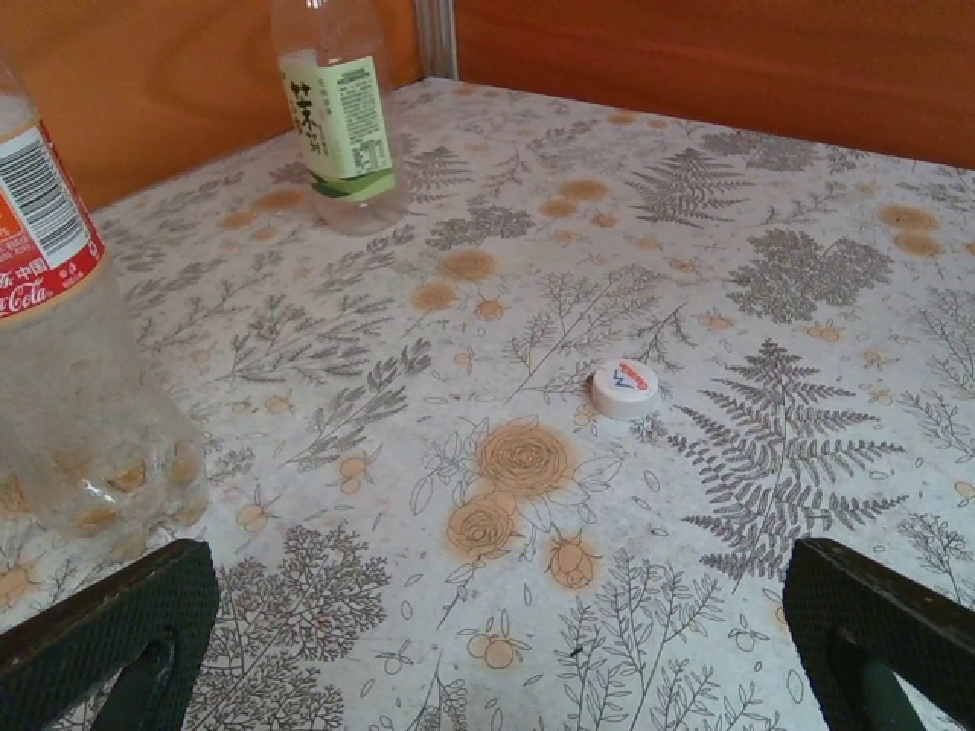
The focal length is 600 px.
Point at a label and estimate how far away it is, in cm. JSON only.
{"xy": [332, 99], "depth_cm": 37.3}
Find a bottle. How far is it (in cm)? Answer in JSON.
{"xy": [326, 38], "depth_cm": 35.6}
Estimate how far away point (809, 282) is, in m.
0.373
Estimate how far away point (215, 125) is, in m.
0.605
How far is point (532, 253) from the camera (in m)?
0.411
